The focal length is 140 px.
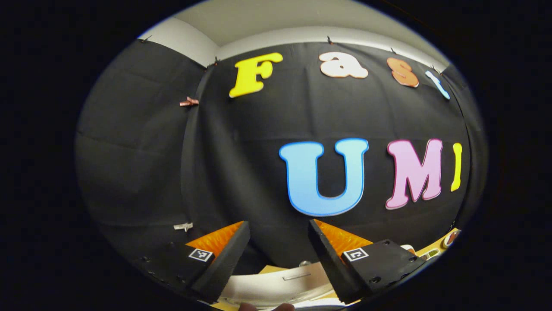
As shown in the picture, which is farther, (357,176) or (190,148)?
(190,148)

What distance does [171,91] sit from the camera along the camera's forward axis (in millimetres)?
513

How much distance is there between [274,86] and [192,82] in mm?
570

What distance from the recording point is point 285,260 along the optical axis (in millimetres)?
451

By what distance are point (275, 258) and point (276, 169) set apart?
473mm

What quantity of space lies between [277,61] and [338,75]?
351 millimetres

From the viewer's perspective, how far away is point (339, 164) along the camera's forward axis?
0.451 meters

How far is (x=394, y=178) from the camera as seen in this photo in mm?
373

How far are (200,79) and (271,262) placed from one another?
1.309 metres

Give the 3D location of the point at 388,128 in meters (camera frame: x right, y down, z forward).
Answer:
(0.427, -0.130, 0.387)

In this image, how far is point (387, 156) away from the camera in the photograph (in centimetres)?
39.1

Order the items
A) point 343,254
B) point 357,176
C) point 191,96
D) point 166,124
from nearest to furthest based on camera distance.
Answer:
point 343,254, point 357,176, point 166,124, point 191,96

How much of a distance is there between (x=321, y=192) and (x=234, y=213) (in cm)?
37.9

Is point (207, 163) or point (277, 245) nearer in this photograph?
point (277, 245)

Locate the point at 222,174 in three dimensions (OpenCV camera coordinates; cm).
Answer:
(-23.9, 8.4, 57.1)

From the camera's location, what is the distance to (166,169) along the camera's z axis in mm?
502

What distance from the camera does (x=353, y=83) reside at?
447 millimetres

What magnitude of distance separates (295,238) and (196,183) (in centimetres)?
54.3

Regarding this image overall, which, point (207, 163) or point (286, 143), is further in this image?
point (207, 163)

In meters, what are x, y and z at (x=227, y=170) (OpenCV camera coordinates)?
(-0.216, 0.063, 0.566)

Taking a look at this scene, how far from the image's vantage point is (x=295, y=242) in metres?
0.451

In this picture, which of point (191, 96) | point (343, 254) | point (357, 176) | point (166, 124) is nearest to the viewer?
point (343, 254)

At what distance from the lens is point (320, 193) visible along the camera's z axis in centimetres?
46.2
